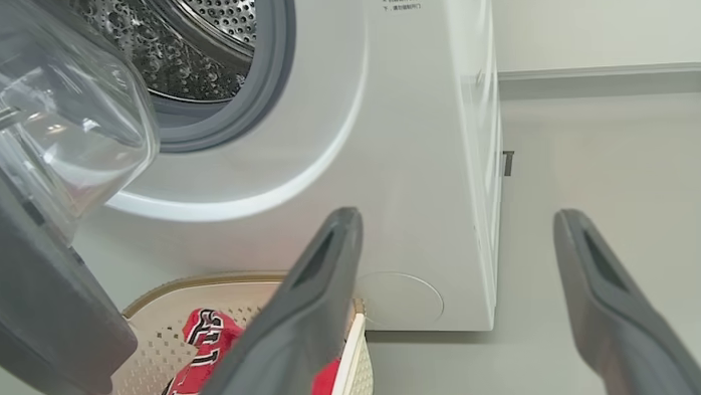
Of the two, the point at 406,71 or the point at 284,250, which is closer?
the point at 406,71

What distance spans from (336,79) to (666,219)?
52.4cm

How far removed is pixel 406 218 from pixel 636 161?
1.697ft

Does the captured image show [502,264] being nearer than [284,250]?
No

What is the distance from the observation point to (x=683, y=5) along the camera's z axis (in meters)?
0.78

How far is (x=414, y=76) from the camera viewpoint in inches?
15.05

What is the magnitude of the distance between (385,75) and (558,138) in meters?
0.59

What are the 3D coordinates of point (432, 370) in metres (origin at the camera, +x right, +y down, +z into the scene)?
(0.093, 0.201, 0.553)

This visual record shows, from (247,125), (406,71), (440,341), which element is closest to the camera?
(406,71)

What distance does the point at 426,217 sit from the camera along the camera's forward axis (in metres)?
0.46

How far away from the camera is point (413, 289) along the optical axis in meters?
0.53

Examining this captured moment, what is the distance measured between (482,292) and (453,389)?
0.12 metres

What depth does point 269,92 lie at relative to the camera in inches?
17.38

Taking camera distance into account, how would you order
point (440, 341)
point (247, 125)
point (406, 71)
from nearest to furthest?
point (406, 71)
point (247, 125)
point (440, 341)

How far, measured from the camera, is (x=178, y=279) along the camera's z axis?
0.58m

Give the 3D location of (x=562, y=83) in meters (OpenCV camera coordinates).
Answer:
(0.461, -0.251, 1.024)

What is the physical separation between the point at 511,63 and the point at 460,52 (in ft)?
2.07

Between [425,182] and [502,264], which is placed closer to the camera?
[425,182]

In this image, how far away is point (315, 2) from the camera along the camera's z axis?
15.23 inches

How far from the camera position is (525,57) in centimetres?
92.3

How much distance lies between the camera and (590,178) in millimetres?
750

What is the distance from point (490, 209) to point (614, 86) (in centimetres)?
60.7

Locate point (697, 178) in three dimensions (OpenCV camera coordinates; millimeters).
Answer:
(537, -32, 685)
